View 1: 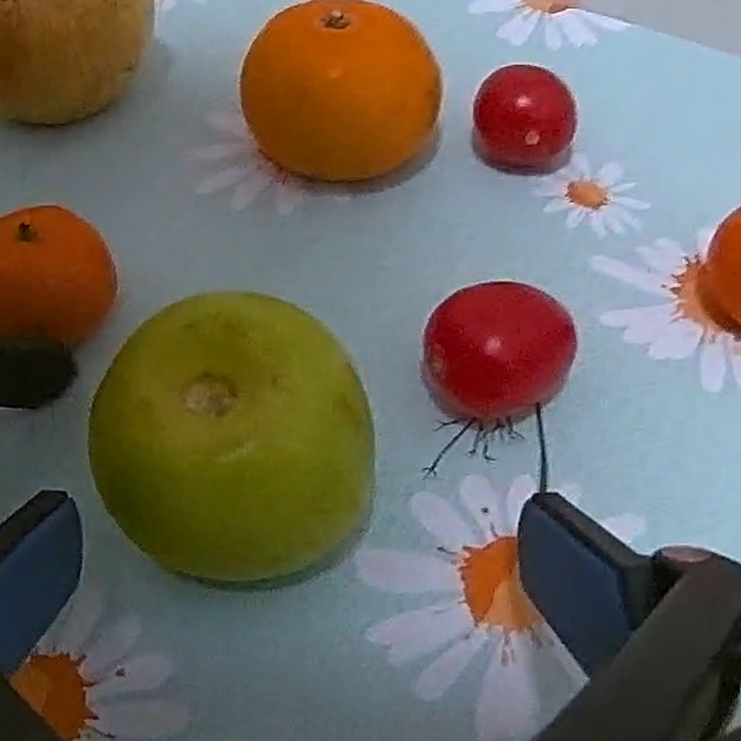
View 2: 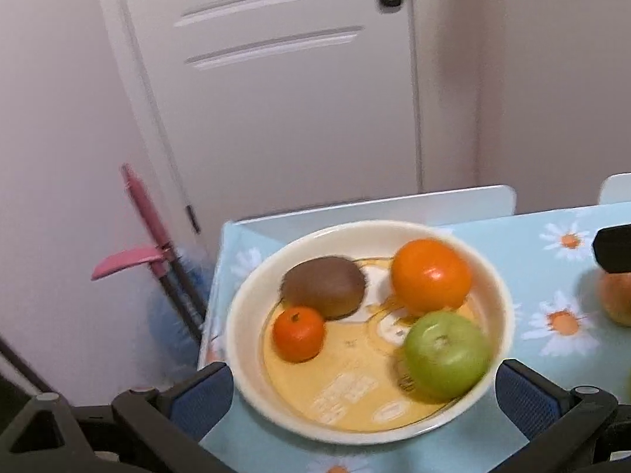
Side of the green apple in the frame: right.
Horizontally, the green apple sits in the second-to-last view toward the left.
